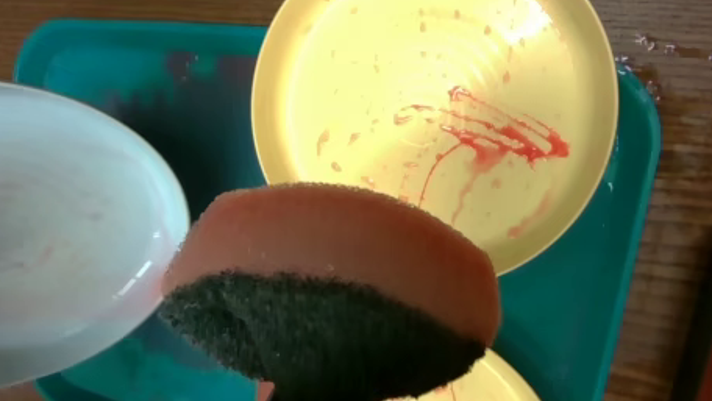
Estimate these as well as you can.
Please tell me the depth of the spot at x=270, y=317 as seen from the camera. I need it in centimetres. Just the number.
7.0
From where this photo was taken, how far away is the spot at x=92, y=14? I need it in centimetres. Just the number.
34.1
distance from camera to the spot at x=648, y=7? I need it in centimetres. Just the number.
25.9
What's nearer the camera in this picture, the spot at x=27, y=133 or the spot at x=83, y=275?
spot at x=27, y=133
How far is the spot at x=375, y=130 from where the picture was taken? I need it in centimetres. Just the number.
28.7
How far are the spot at x=27, y=133 and the spot at x=648, y=7 from each other? I need it in centimetres. Just the number.
29.2
Estimate depth: the spot at x=405, y=8. I need it in centimetres. Just the number.
26.4
